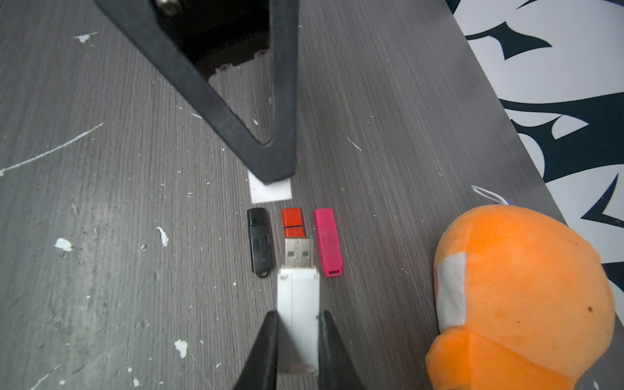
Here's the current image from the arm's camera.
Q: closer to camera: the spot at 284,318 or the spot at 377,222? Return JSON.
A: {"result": "spot at 284,318"}
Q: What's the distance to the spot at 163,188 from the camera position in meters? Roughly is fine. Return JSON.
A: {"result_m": 0.18}
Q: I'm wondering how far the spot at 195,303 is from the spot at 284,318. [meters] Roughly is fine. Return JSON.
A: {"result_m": 0.10}
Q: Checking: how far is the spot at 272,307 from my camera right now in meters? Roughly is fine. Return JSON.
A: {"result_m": 0.17}
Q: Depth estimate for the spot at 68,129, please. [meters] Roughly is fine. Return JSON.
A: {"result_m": 0.18}
